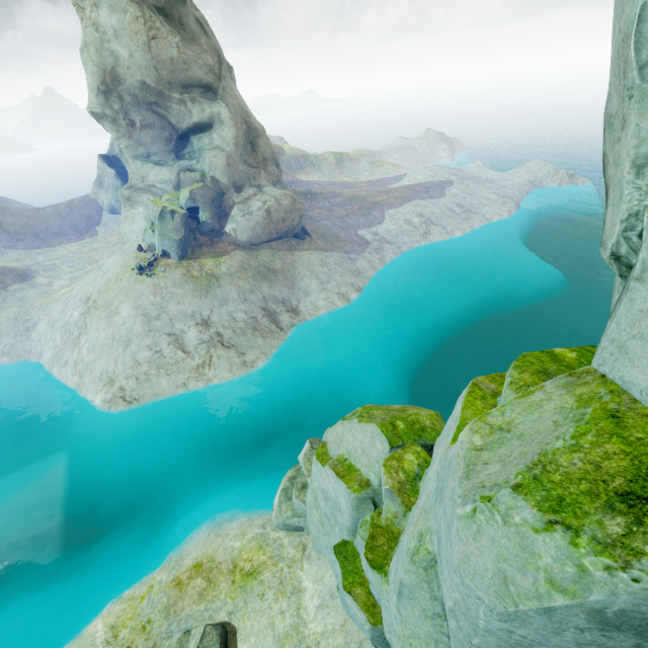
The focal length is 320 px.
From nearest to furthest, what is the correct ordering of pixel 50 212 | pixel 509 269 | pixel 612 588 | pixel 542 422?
pixel 612 588, pixel 542 422, pixel 509 269, pixel 50 212

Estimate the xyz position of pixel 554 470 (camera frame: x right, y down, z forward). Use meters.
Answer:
(1.61, 1.02, 2.27)

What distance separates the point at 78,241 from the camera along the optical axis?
47125 mm

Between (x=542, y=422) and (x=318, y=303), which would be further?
(x=318, y=303)

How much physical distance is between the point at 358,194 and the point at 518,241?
22859mm

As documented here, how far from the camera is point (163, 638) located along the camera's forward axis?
12.7m

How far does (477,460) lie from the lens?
9.98 feet

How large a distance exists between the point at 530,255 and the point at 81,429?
4757 cm

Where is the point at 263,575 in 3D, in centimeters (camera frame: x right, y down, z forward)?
(-247, 1032, 1329)

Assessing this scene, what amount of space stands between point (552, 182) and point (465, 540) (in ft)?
228

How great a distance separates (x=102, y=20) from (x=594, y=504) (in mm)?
43071

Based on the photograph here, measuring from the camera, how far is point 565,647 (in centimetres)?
232

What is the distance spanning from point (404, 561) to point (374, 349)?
22976mm

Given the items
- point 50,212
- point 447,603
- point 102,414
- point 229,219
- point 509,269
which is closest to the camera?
point 447,603

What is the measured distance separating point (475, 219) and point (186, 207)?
36938mm

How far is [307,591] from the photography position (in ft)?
39.7

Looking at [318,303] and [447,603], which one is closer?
[447,603]

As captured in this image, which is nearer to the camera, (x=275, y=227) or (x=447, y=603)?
(x=447, y=603)

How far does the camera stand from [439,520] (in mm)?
3828

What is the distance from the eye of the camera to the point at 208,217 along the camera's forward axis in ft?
96.3

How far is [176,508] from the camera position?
19.2m

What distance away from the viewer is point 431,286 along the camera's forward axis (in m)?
35.2

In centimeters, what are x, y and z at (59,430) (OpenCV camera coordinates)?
(-1997, 806, 2444)
